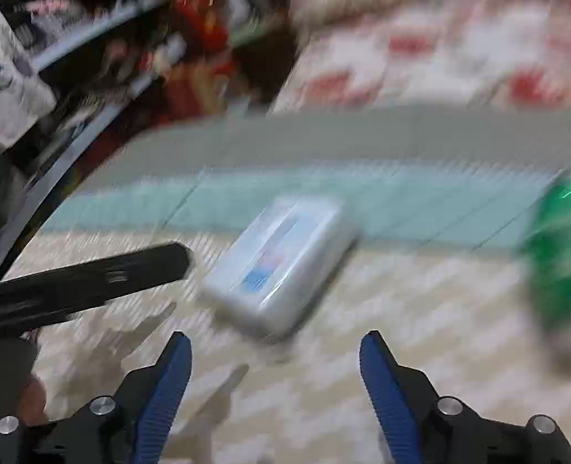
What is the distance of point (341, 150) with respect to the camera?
335 mm

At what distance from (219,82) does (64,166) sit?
3.754ft

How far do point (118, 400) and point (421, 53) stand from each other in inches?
33.02

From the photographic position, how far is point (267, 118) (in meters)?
0.47

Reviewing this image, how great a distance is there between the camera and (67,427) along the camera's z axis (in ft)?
0.19

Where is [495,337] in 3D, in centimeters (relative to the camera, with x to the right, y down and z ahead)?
(11.3, 5.4, 15.2)

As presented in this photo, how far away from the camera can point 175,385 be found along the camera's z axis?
9.5 centimetres

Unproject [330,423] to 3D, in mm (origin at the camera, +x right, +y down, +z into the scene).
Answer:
(24, 97, 154)

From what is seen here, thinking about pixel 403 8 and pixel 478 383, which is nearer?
pixel 478 383

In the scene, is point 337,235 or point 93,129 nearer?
point 337,235

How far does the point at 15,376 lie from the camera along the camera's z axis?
4.29 inches

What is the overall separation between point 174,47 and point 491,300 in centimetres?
206.5

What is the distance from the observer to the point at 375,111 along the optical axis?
0.38m

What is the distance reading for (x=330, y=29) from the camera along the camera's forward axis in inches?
42.75

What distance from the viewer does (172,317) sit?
0.25 m

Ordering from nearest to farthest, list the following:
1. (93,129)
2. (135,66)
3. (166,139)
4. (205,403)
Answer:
(205,403)
(166,139)
(93,129)
(135,66)

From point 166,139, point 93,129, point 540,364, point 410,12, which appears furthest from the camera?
point 93,129

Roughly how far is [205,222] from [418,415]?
0.28 meters

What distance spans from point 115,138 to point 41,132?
14.23 inches

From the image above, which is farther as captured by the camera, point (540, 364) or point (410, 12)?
point (410, 12)

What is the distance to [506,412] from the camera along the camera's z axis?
0.404 feet

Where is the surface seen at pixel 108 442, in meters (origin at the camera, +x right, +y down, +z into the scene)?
(-0.040, 0.047, 0.059)

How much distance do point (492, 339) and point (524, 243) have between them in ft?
0.25
